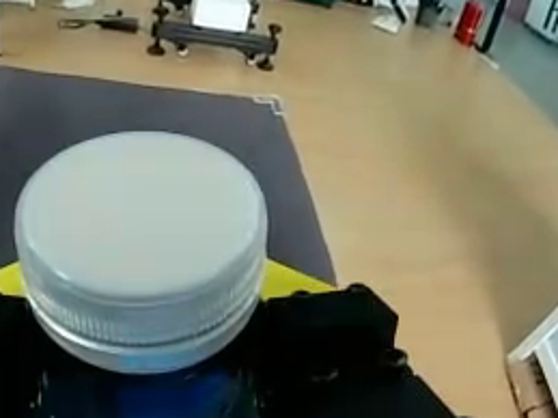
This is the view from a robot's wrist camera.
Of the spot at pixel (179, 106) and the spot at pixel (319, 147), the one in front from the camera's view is the spot at pixel (179, 106).
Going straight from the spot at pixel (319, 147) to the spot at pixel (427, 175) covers 1.8 feet.
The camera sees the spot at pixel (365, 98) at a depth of 8.0 feet.
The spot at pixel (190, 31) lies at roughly 7.1 feet from the camera.
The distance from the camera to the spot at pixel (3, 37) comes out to 6.4 feet.
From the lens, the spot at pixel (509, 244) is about 5.9 feet away.
